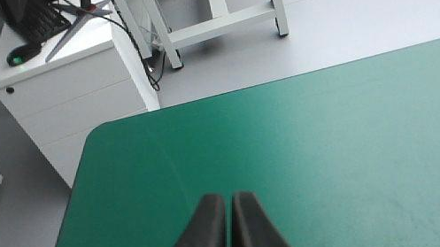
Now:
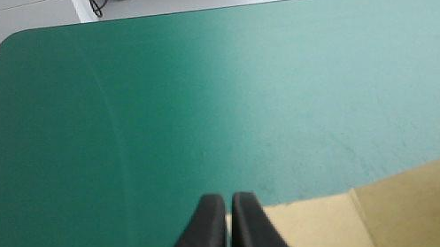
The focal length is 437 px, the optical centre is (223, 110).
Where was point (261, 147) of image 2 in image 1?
[316, 206]
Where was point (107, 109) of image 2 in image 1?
[180, 185]
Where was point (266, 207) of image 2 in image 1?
out of view
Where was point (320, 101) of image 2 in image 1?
[364, 158]
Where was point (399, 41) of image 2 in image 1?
[432, 94]
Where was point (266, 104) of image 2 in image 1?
[316, 167]
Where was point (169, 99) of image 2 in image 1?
[231, 170]
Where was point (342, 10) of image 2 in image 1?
[375, 71]
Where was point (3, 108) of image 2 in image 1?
[96, 193]
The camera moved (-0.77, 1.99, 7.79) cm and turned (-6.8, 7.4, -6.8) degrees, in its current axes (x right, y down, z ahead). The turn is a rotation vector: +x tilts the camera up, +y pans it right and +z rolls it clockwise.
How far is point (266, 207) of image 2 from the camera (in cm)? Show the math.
Match in image 1: out of view, so can't triangulate
Depth ≈ 38.8 cm
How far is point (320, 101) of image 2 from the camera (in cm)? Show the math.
Match in image 1: (364, 158)
Lens distortion: small
Corrected for the turn = (364, 158) rotated by (6.8, -7.4, 6.8) degrees = (300, 118)
Disparity in x = 300 − 320 = -20 px
Pixels from centre = 300 − 223 = 77 px
Depth = (focal length × move right − pixels from centre × move ahead) ÷ disparity = (437 × (-0.77) − 77 × 7.79) ÷ (-20) = (-336.49 − 599.83) ÷ (-20) = -936.32 ÷ (-20) = 46.8 cm
